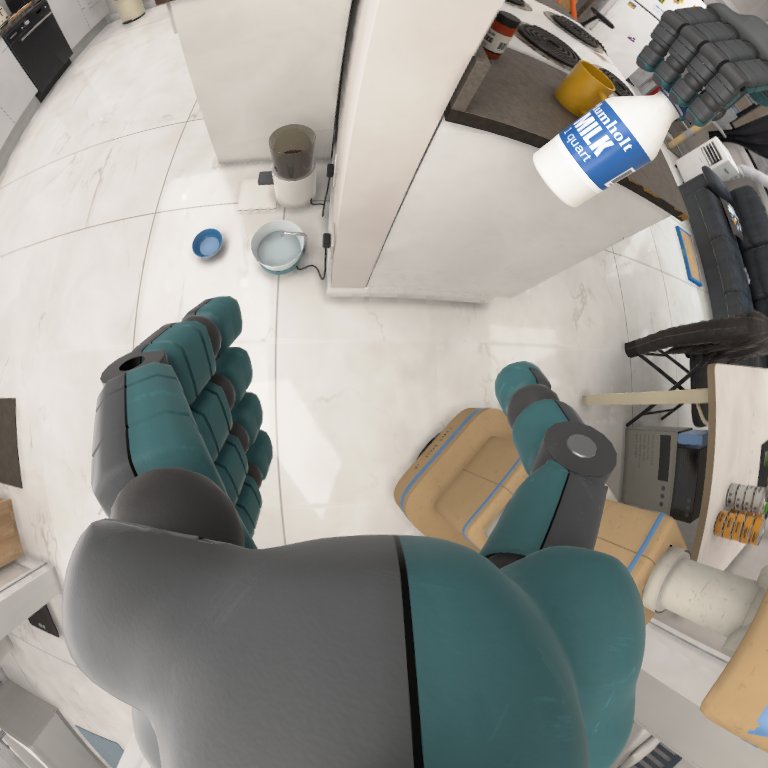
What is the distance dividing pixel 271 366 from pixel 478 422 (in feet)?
2.478

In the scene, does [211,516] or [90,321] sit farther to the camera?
[90,321]

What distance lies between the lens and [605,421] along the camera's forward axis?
4.681ft

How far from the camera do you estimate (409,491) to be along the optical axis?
103.4 centimetres

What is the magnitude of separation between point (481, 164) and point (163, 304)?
120.3cm

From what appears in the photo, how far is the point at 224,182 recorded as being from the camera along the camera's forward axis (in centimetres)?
112.8

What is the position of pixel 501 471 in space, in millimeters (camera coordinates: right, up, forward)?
(328, -244, 851)

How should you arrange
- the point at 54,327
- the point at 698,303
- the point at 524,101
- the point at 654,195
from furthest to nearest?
the point at 698,303 → the point at 54,327 → the point at 654,195 → the point at 524,101

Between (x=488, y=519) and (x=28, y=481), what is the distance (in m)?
2.001

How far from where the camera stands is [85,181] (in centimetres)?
96.8

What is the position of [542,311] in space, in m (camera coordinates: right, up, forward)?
(0.737, 0.337, 1.376)

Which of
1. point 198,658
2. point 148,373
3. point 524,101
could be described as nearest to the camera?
point 198,658

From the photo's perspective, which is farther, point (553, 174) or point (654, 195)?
point (654, 195)

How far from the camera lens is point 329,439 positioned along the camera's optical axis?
3.821ft

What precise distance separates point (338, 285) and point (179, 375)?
104.0 centimetres

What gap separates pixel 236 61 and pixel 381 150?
82.8 cm

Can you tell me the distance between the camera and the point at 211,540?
4.1 centimetres

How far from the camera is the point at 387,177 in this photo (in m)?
0.506

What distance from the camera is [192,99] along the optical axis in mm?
1096

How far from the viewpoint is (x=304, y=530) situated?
112.5 centimetres

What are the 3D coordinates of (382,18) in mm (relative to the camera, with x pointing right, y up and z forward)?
(-2, 385, 188)

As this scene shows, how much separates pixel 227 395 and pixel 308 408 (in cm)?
104.3

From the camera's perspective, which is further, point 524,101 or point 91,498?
point 91,498
